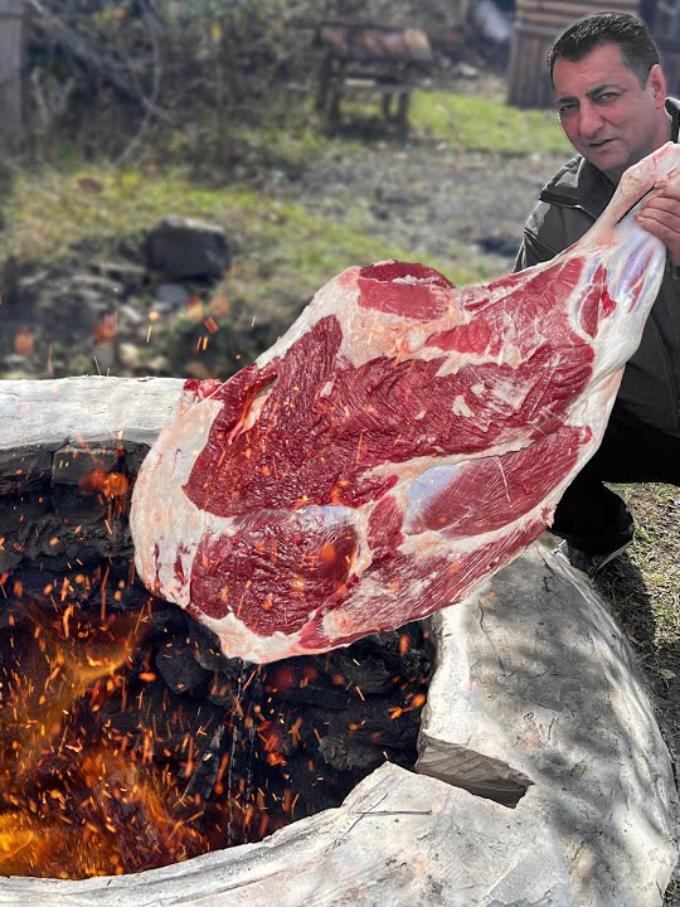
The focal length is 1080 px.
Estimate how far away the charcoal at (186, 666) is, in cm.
272.1
